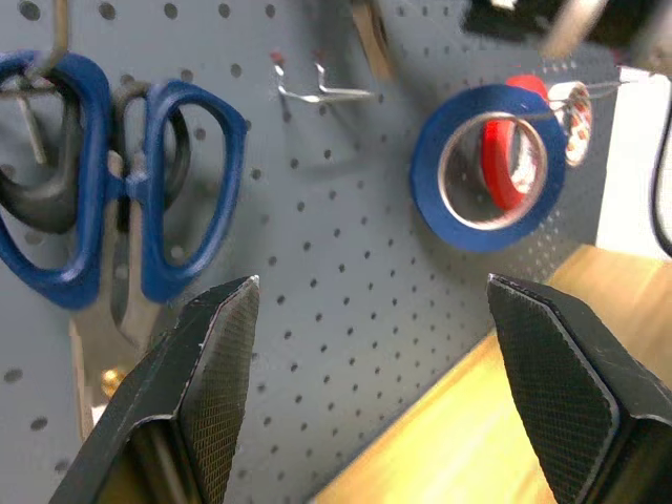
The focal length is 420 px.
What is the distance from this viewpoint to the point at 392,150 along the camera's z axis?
0.927 feet

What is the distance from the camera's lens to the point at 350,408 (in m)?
0.322

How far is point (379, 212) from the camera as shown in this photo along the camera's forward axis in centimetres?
29.0

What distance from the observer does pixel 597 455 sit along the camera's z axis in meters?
0.062

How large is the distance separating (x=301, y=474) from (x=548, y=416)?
274 millimetres

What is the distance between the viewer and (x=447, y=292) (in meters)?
0.377

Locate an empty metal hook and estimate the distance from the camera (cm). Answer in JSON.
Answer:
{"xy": [311, 99], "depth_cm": 21.8}

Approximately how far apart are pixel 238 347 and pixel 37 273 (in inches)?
3.10

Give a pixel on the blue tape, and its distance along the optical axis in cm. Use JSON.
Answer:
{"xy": [429, 184], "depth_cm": 27.4}

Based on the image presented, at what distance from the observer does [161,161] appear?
0.128 m

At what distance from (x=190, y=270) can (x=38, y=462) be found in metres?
0.123

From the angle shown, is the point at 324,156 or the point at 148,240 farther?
the point at 324,156

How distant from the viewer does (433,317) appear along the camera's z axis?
1.211 ft

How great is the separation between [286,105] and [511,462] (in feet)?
0.963

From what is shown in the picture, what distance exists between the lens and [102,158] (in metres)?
0.118

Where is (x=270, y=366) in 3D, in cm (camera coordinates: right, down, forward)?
(-4.0, 7.0, 25.9)

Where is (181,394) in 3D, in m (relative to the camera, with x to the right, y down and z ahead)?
(-0.023, 0.021, 0.062)

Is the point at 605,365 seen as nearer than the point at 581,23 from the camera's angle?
Yes

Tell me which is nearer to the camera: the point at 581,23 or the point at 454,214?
the point at 581,23
